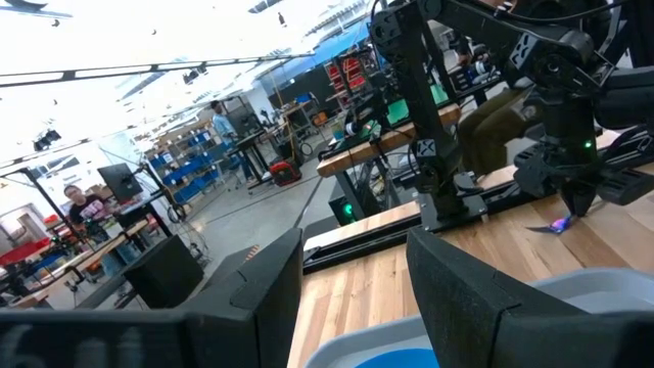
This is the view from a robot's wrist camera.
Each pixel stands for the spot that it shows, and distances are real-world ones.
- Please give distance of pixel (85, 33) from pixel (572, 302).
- 4933 millimeters
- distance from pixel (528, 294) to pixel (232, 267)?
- 3525 millimeters
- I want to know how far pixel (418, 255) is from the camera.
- 94 millimeters
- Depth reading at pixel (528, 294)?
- 64 millimeters
